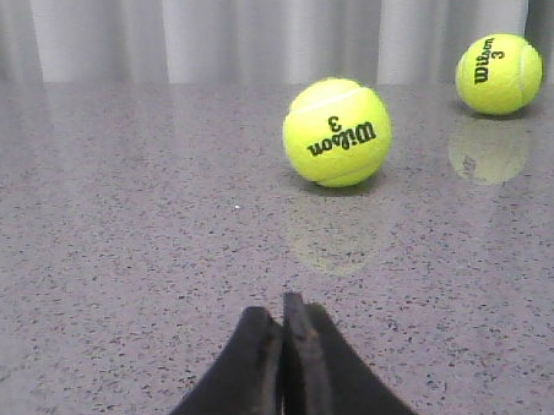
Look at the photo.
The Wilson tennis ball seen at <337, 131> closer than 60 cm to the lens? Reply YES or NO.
YES
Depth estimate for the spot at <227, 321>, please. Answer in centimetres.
Approximately 25.9 cm.
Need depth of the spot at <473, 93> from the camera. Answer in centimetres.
Around 50.3 cm.
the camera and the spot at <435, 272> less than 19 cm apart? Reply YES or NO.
NO
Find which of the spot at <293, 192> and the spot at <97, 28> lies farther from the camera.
The spot at <97, 28> is the more distant one.
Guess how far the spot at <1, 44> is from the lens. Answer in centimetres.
The spot at <1, 44> sits about 67.5 cm away.
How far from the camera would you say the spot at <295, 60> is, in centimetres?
Roughly 64.2 cm.
